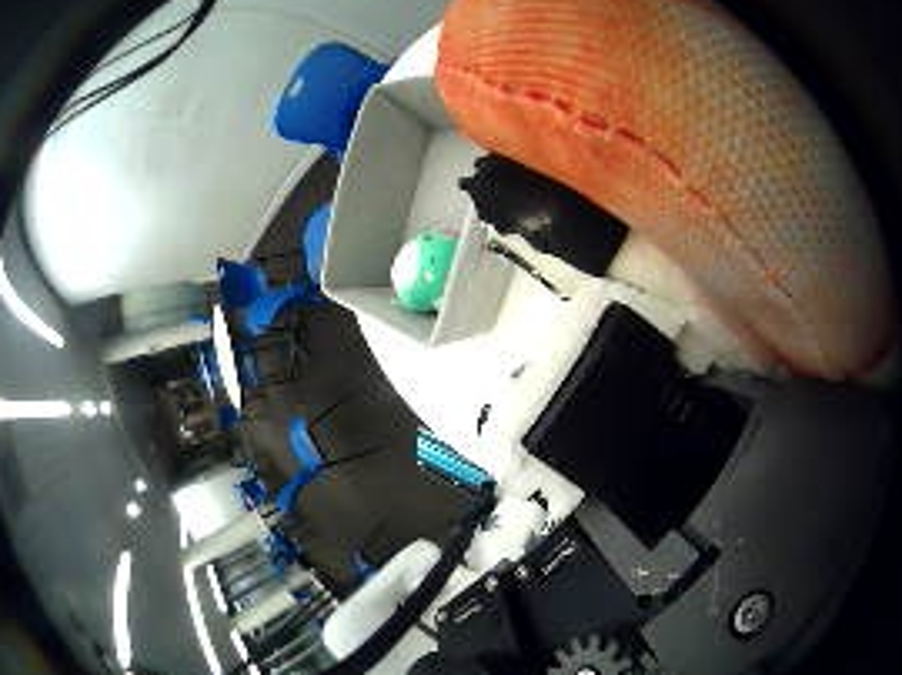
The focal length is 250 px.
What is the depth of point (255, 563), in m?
4.040
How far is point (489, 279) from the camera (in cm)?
29.6
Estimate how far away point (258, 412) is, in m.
3.867
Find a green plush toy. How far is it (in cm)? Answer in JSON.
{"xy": [419, 268], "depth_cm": 32.2}
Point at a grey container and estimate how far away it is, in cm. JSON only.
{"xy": [409, 158], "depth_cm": 34.0}
